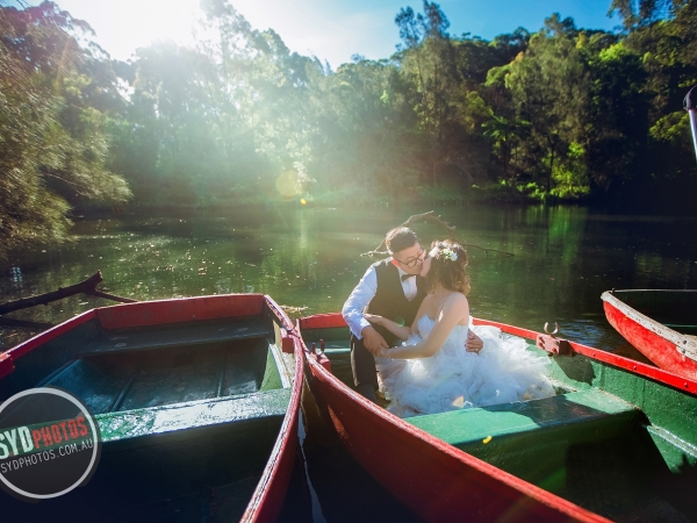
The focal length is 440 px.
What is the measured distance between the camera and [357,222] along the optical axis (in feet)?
86.1

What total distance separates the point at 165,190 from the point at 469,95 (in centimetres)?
2970

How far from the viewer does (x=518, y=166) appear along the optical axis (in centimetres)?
4022

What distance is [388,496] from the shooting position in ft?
10.7

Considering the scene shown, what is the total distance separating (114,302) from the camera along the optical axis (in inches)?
431

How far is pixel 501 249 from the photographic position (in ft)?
54.1

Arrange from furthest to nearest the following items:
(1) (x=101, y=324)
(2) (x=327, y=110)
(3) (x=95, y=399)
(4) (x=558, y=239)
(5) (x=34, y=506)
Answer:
(2) (x=327, y=110) → (4) (x=558, y=239) → (1) (x=101, y=324) → (3) (x=95, y=399) → (5) (x=34, y=506)

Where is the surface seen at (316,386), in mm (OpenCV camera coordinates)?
(-287, 1131, 3955)

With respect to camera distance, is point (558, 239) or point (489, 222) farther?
point (489, 222)

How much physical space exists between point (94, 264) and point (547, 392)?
15.3 m

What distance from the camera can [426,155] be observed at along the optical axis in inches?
1574

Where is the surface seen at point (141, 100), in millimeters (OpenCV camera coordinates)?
(-18682, -14522, 39684)

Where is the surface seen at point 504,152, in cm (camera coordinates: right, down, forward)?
(1501, -1042, 4155)

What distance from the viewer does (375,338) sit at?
367cm

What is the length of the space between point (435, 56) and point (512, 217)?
54.9ft

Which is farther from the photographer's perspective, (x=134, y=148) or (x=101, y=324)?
(x=134, y=148)

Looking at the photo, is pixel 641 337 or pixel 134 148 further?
pixel 134 148

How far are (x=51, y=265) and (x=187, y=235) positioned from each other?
743cm

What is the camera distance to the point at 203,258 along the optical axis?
1563 centimetres

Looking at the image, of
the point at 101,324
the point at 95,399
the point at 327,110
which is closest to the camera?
the point at 95,399

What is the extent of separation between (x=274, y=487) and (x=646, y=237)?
854 inches

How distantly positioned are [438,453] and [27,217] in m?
11.0

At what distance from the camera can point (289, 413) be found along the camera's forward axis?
2.80 m
